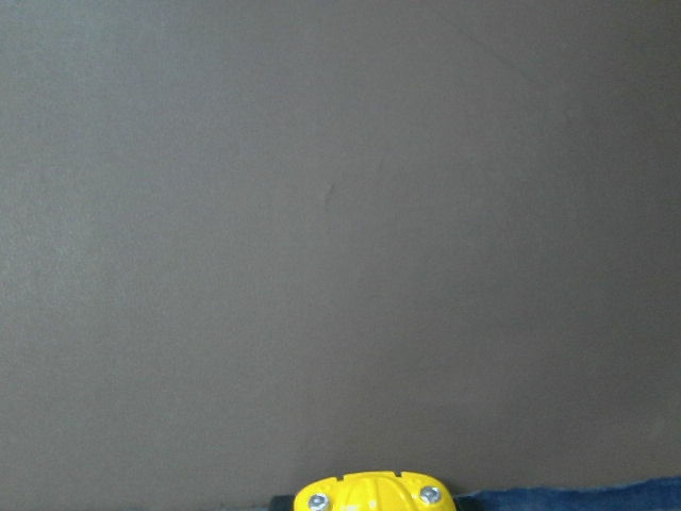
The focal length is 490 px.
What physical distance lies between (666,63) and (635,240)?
74 mm

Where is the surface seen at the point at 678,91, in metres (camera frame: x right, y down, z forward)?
(0.128, -0.064, 0.187)

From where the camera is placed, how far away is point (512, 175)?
180 millimetres

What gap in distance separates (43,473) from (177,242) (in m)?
0.086

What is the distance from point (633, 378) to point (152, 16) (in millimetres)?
223

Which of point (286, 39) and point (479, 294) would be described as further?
point (286, 39)

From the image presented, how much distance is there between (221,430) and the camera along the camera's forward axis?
16.2 centimetres

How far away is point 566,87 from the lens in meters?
0.188

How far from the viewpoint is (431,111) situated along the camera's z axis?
0.187 m

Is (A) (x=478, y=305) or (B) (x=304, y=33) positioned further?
(B) (x=304, y=33)

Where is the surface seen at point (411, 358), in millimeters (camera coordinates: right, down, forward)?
(24, 33, 166)

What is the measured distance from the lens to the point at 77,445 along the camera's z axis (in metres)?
0.162

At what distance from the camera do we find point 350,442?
160 mm

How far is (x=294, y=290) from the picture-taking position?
17.2 cm

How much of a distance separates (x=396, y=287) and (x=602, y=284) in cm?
7.1

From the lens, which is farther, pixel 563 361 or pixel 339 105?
pixel 339 105

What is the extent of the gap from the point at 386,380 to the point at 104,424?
9.4 centimetres

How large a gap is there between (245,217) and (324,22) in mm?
85

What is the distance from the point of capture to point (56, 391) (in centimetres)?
16.6

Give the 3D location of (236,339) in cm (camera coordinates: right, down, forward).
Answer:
(-3.6, 2.7, 16.9)

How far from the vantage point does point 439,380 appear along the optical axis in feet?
0.539
